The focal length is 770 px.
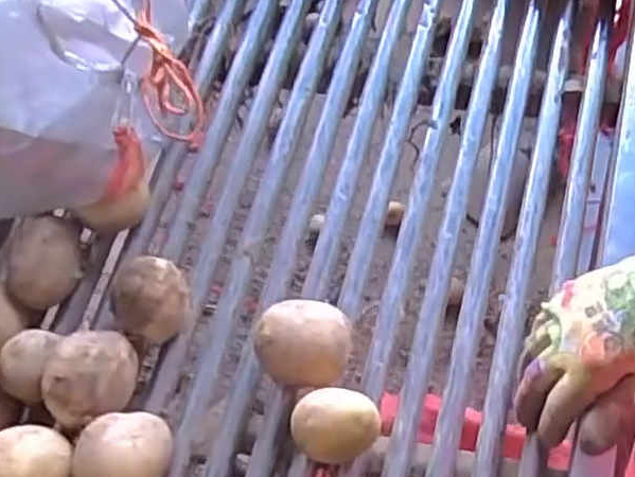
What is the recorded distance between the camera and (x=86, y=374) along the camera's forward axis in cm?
55.8

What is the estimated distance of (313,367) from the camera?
525 mm

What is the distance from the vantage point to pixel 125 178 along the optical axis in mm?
640

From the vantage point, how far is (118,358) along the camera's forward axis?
0.570 m

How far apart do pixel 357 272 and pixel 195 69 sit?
0.262 metres

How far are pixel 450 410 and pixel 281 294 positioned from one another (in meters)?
0.161

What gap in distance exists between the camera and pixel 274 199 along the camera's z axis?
642mm

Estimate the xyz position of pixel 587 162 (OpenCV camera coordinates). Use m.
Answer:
(0.214, -0.061, 0.584)

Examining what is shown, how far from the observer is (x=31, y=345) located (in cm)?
58.9

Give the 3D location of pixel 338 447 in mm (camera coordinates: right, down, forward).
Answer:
(15, 136, 503)

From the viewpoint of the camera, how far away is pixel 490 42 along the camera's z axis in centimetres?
65.4

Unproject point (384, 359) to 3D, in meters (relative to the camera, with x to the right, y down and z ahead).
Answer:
(0.050, 0.089, 0.565)

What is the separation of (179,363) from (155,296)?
0.260 ft

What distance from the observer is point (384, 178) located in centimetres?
59.8

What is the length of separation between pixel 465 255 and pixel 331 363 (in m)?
0.976

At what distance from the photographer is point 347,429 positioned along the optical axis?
50.2 cm

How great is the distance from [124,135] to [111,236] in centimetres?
8.4
